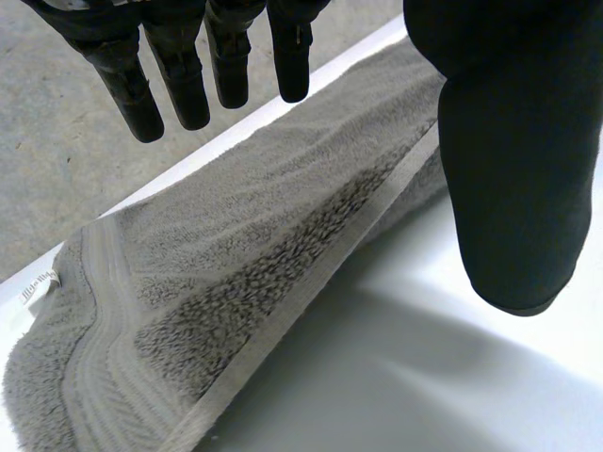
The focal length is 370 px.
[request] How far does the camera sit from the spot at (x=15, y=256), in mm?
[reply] 576 millimeters.
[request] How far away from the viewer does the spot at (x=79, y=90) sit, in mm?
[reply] 582 millimeters.
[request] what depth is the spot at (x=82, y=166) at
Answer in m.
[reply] 0.603 meters.
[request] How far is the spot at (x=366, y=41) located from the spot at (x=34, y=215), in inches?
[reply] 29.0 inches.
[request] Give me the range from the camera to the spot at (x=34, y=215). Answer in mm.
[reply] 580 millimeters.
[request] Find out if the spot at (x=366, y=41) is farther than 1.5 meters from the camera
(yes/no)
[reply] No.
